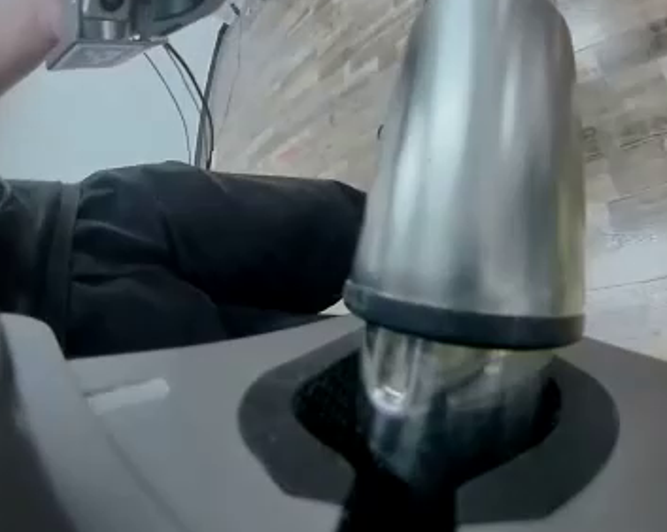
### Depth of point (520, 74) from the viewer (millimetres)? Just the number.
46

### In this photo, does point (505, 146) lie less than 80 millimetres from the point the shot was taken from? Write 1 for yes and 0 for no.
1

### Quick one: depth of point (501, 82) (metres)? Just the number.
0.048

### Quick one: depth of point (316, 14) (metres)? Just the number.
1.352

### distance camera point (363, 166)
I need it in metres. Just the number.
1.071

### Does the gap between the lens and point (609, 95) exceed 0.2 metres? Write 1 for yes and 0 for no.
1

